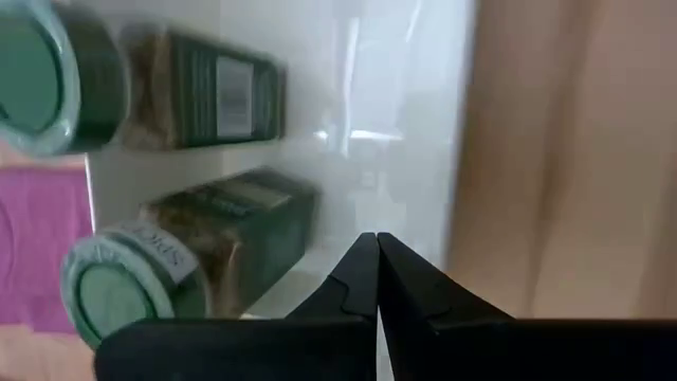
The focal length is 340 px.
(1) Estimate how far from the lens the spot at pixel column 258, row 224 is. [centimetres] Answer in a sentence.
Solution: Measured from the camera, the spot at pixel column 258, row 224 is 12.6 cm away.
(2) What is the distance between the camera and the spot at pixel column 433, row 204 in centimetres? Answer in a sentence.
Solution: The scene depth at the spot at pixel column 433, row 204 is 17.4 cm.
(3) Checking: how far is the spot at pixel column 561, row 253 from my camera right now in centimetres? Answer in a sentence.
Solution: The scene depth at the spot at pixel column 561, row 253 is 16.3 cm.
